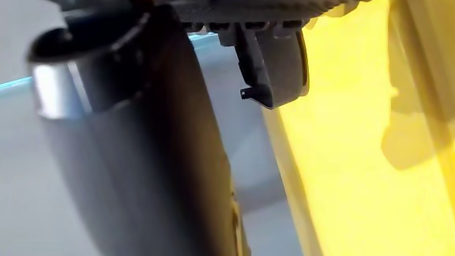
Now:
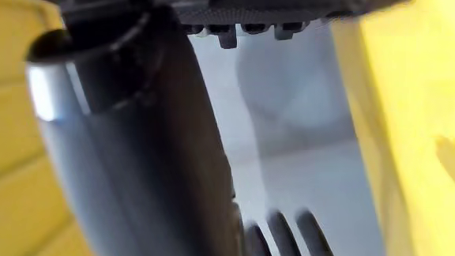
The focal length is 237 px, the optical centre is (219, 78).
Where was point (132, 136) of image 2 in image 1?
on the gripper
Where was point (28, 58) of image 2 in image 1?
on the gripper
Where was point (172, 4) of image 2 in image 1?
on the gripper
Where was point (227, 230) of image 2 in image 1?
on the gripper
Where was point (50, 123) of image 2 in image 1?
on the gripper
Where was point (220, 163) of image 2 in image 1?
on the gripper
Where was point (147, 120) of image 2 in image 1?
on the gripper
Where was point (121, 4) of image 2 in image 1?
on the gripper
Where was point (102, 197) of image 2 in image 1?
on the gripper
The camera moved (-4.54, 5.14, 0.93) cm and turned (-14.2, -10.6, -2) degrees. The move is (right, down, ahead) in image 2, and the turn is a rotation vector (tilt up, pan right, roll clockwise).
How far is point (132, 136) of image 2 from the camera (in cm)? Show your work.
In image 1: it moves with the camera, so can't triangulate
Depth by eye ~ 4.9 cm
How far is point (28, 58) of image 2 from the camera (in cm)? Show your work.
In image 1: it moves with the camera, so can't triangulate
Depth by eye ~ 4.5 cm
